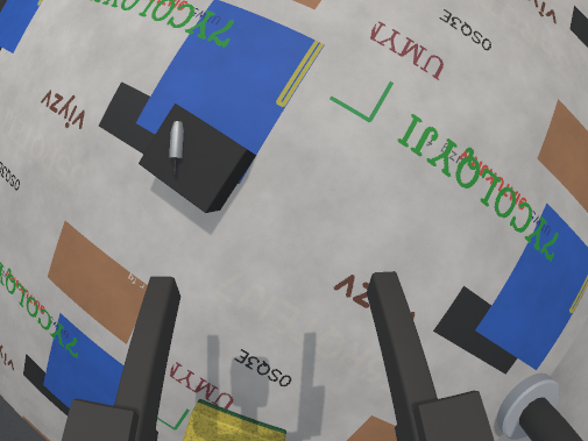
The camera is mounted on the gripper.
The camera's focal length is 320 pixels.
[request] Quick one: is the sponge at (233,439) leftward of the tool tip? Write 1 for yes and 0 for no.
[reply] 1
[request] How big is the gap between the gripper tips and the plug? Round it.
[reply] About 16 cm.
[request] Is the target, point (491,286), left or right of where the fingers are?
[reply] Right.
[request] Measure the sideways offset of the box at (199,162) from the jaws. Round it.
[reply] 5 cm left.
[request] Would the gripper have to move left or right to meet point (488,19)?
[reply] Right.
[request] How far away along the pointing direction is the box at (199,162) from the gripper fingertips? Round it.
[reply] About 14 cm.
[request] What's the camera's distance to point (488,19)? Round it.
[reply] About 23 cm.
